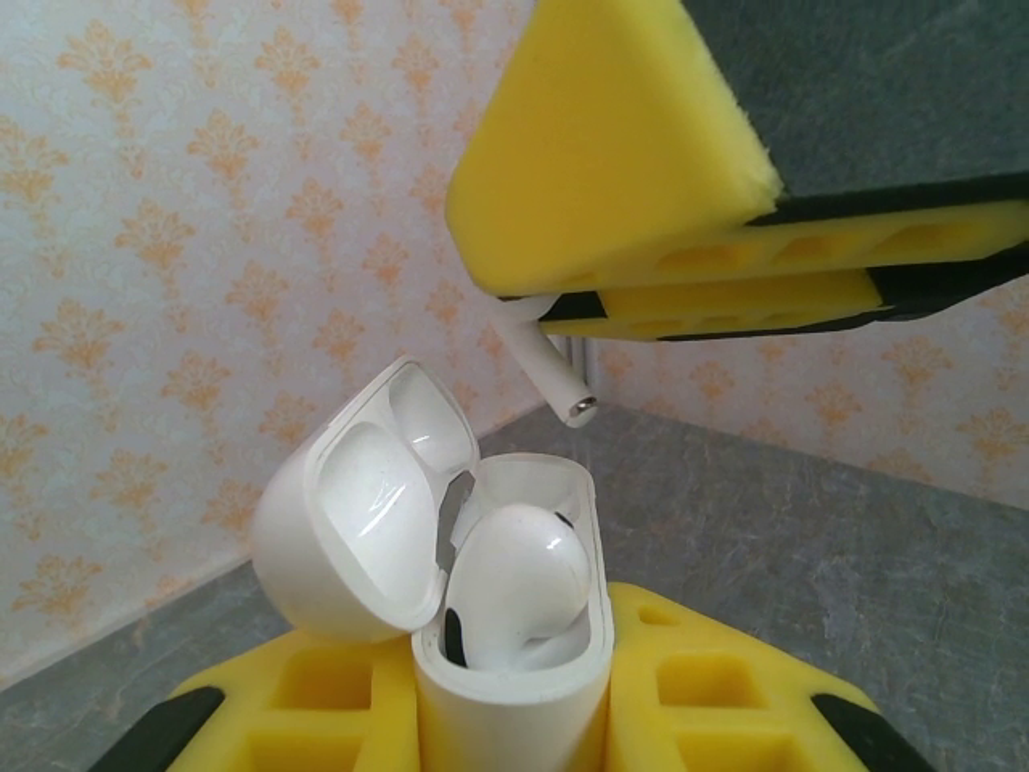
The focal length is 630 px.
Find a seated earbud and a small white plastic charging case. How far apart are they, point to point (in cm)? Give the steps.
Seated earbud: pixel (520, 578), depth ≈ 6.3 cm
Small white plastic charging case: pixel (348, 523), depth ≈ 6.2 cm
Offset across the image ≈ 1.8 cm
Depth offset = 6.3 − 6.2 = 0.1 cm
Straight-line distance = √(offset across the image² + depth offset²) = √(1.8² + 0.1²) = 1.8 cm
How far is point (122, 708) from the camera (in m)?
0.419
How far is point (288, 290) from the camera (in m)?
0.587
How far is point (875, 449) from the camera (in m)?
0.659
